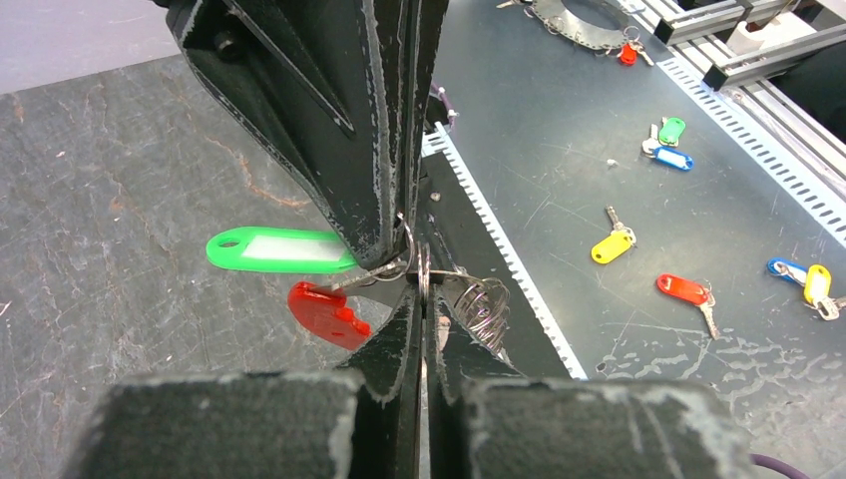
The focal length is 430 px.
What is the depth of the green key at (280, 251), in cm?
12.7
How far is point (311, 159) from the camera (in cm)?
12.1
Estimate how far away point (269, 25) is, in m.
0.107
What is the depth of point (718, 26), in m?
0.646
